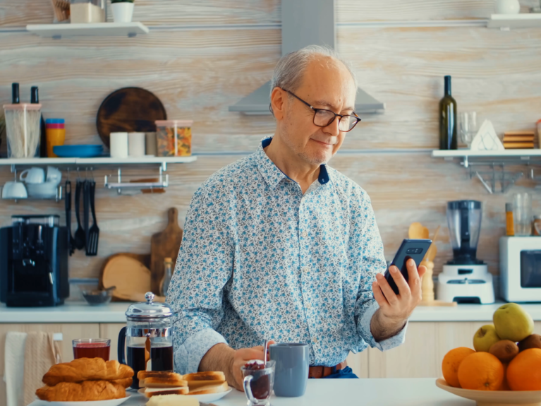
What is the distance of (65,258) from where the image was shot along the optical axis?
3.41 metres

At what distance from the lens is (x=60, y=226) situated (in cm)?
351

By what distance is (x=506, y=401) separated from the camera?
123 centimetres

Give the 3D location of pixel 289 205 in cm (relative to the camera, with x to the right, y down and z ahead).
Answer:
(5, 1, 182)

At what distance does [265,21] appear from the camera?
346cm

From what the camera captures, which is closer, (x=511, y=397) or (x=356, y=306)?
(x=511, y=397)

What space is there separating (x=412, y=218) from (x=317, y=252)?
1.72 meters

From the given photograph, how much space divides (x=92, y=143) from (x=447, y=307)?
6.19ft

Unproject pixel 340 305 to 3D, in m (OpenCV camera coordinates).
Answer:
(0.18, 0.26, 1.80)

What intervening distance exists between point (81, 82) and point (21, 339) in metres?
1.30

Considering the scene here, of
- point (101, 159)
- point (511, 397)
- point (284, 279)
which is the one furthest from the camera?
point (101, 159)

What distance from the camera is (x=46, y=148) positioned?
350 cm

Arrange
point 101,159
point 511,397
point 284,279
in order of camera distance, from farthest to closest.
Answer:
point 101,159, point 284,279, point 511,397

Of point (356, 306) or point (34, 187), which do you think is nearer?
point (356, 306)

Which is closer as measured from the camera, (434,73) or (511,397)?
(511,397)

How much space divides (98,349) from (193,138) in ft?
7.17

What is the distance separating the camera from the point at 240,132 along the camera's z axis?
3.48 m

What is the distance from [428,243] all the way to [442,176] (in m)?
2.07

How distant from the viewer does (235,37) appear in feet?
11.4

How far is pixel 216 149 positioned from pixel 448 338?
55.8 inches

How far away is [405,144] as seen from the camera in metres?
3.43

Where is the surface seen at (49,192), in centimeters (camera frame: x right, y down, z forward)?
(-108, -5, 344)

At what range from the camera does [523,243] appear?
3.15m
